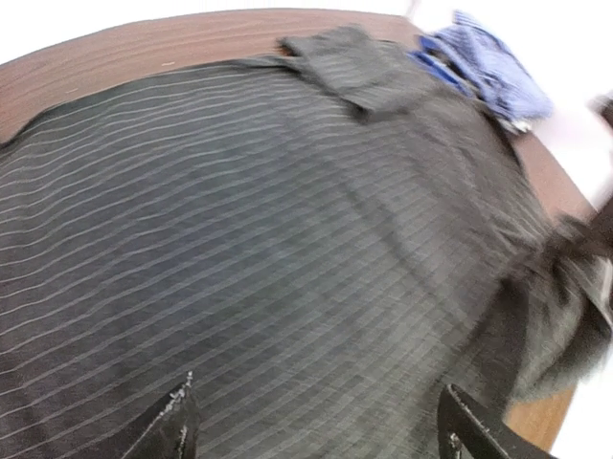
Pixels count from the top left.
- Where along the depth axis is the spot at (369, 428), counting from the camera? (Unit: m) Number only.
= 0.181
- Given the spot at (316, 379) and the spot at (210, 54), return the one closer to the camera.
= spot at (316, 379)
- The spot at (335, 302) is it farther from camera than the spot at (519, 94)? Write 1 for yes and 0 for no.
= 0
- How much distance separates the camera from the spot at (337, 281)? (Unit: m) Number only.
= 0.227
- What distance separates the spot at (535, 347) from the camera? (Unit: m) Number only.
= 0.203
